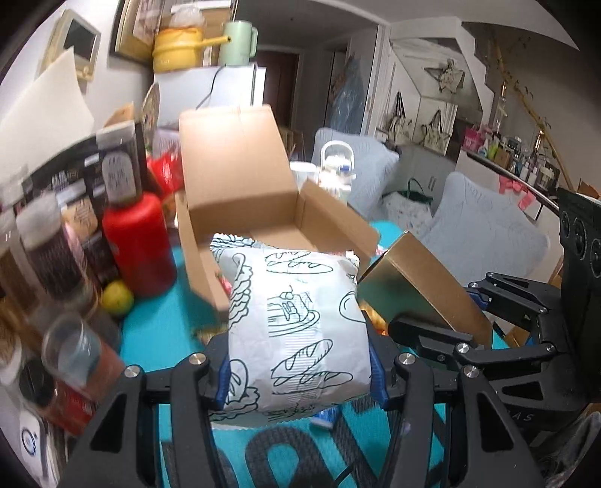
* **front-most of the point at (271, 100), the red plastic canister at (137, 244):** The red plastic canister at (137, 244).
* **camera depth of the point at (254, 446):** 0.18 m.
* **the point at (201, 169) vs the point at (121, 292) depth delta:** 0.12 m.
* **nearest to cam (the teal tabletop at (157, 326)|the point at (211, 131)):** The teal tabletop at (157, 326).
